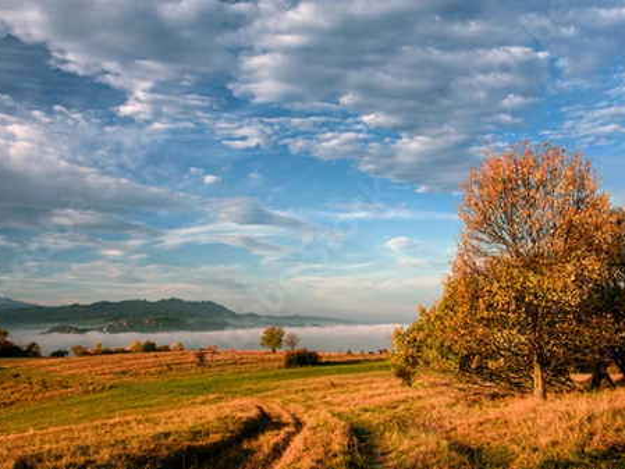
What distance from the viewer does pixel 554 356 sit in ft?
69.8

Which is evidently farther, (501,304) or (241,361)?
(241,361)

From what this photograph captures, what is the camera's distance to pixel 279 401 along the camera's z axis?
36.9 metres

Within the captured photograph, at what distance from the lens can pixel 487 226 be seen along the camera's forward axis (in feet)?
74.4

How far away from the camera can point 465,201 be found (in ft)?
77.5

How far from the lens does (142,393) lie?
5098 centimetres

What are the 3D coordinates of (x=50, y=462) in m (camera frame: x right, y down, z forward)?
(-9.31, 8.13, 15.74)

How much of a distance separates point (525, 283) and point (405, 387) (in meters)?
22.7

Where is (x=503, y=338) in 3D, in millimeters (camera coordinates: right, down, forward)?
(9219, 5044, 21022)

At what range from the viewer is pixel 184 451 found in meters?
18.2

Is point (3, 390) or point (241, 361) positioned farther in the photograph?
point (241, 361)

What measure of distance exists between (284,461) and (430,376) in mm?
13682

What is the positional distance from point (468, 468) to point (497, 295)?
1023 centimetres

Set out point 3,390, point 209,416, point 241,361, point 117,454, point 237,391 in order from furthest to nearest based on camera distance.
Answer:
point 241,361
point 3,390
point 237,391
point 209,416
point 117,454

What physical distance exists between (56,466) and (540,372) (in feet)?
69.4

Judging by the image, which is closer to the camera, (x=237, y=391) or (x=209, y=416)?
(x=209, y=416)

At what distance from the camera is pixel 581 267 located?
1982cm

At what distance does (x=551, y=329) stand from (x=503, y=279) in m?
3.39

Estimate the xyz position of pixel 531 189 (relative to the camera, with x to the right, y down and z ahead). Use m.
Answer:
(10.95, -2.23, 21.76)

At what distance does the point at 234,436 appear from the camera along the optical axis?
836 inches

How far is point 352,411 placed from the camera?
2718 cm

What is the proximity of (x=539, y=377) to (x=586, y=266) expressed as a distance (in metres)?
6.07

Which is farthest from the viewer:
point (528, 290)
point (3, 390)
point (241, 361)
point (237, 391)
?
point (241, 361)
